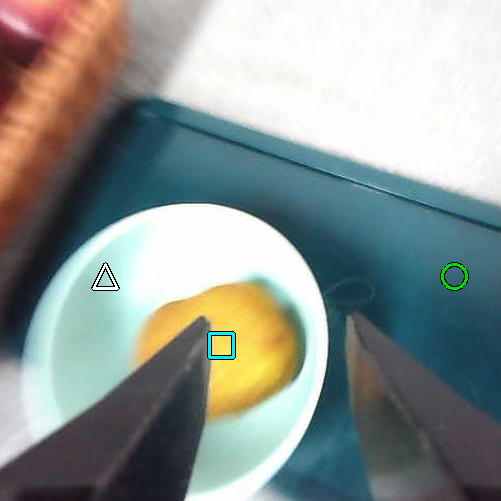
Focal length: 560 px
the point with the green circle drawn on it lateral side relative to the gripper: right
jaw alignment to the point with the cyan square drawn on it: left 23 mm; down 69 mm
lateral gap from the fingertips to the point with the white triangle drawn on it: left 78 mm
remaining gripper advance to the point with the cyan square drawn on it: 92 mm
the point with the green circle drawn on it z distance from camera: 267 mm
